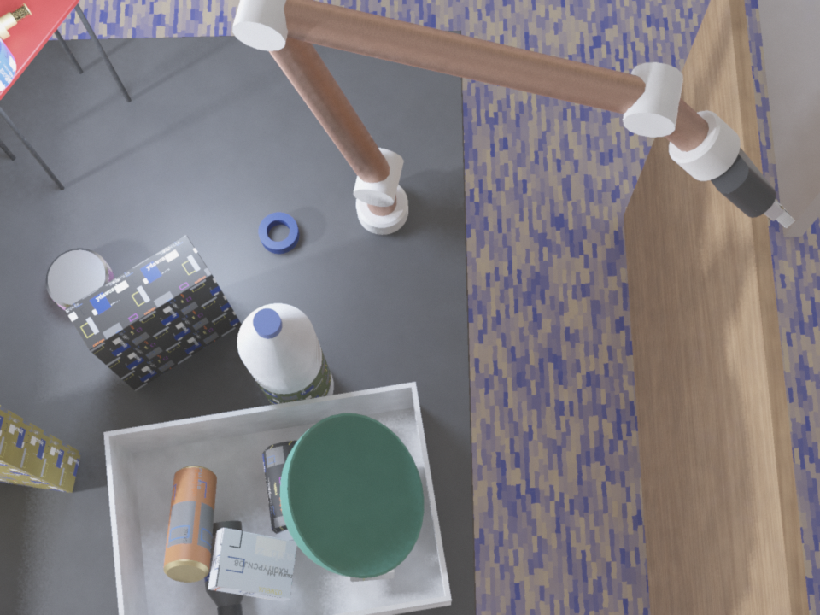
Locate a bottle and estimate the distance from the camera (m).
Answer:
[284, 354], 1.286 m

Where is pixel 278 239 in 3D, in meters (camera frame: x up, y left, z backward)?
(0.093, 0.181, -1.605)

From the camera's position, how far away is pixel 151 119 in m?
1.66

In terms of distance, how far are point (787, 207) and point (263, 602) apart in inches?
56.42

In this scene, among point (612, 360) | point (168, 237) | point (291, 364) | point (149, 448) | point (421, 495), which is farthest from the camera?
point (612, 360)

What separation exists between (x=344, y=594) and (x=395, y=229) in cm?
48.7

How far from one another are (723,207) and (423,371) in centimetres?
46.5

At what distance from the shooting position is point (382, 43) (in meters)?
1.15

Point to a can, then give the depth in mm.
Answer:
(190,524), 1389 mm

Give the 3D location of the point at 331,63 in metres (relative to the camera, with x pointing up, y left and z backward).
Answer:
(0.350, 0.112, -1.681)

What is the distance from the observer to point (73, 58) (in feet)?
5.40

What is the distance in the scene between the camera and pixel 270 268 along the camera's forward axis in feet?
5.23

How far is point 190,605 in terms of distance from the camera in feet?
4.80

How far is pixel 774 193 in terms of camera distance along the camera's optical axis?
49.37 inches

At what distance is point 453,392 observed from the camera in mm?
1537

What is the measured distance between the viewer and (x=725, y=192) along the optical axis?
4.059 ft

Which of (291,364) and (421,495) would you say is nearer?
(291,364)

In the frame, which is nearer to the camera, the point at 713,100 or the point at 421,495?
the point at 421,495

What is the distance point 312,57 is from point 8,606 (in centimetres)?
79.4
